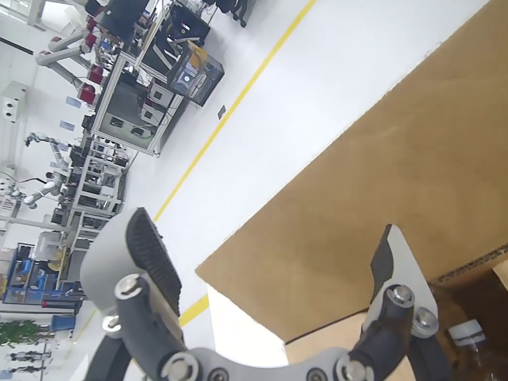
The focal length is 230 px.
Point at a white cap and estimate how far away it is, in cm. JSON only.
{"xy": [467, 333], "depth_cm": 21.8}
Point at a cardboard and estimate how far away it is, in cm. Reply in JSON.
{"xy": [476, 151], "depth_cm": 11.4}
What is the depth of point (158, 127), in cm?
310.8
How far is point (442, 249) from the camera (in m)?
0.145
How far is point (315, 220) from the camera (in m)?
0.156
